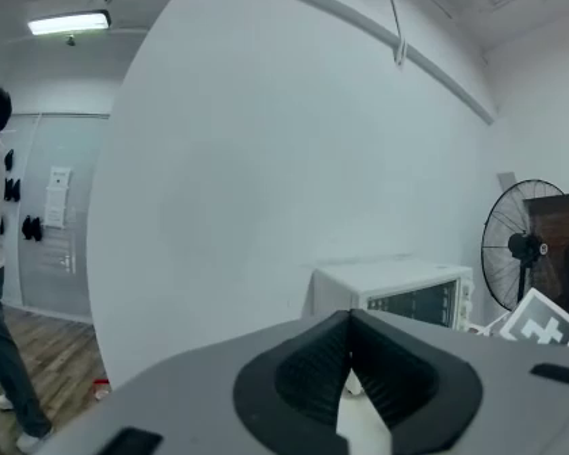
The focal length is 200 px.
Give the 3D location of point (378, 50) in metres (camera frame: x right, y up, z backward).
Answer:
(0.394, 0.842, -0.684)

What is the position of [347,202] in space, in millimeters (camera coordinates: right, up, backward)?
(205, 82, -647)

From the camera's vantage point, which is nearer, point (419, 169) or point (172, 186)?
point (172, 186)

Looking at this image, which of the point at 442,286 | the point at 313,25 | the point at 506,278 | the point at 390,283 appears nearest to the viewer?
the point at 390,283

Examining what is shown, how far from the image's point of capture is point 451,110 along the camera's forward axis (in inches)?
33.22

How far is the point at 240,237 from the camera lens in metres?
0.56

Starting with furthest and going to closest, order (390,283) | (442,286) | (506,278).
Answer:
(506,278)
(442,286)
(390,283)

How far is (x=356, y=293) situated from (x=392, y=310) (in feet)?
1.43

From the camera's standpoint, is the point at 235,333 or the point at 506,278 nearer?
the point at 235,333

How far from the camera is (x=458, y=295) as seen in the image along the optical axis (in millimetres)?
438

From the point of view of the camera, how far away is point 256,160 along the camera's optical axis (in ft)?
1.87

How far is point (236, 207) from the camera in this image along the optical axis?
1.832 ft

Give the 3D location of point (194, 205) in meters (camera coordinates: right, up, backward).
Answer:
(-0.232, 0.053, -0.530)

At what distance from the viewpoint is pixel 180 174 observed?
20.42 inches

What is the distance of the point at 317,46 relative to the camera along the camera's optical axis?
60.5 centimetres

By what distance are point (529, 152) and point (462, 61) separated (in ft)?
3.07

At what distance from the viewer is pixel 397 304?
2.203 ft

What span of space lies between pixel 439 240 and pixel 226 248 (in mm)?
904

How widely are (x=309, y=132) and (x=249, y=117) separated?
0.19m

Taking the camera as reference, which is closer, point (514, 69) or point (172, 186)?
point (172, 186)

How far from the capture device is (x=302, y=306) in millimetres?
608

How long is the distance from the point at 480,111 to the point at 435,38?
684 mm

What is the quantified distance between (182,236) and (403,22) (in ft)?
4.74
